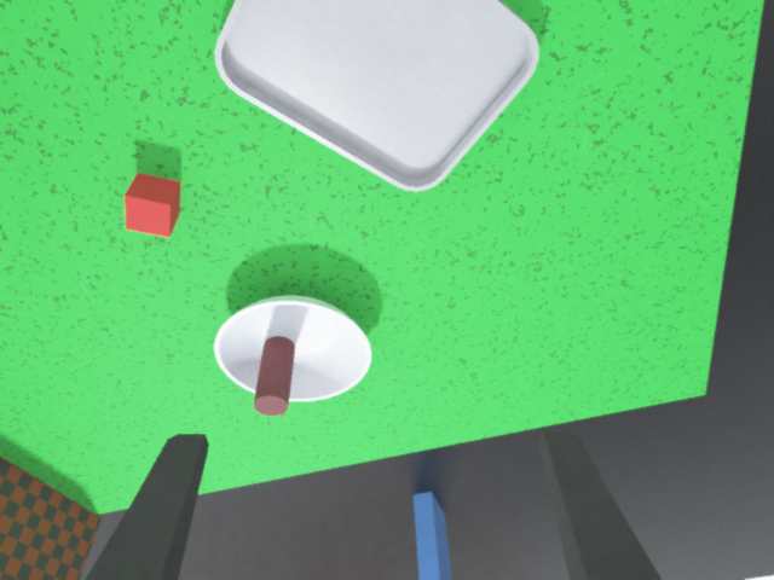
Seen from the wrist camera, the cube near (152, 204) is offset from the fingertips by 14 centimeters left.
The gripper's remaining advance to be level with the cylinder near (275, 376) is 20 centimeters.
The arm's lateral step to align the jaws with the spot at pixel (718, 169) is 23 centimeters right.
From the end effector fingertips to the bowl near (313, 337) it is 34 centimeters.
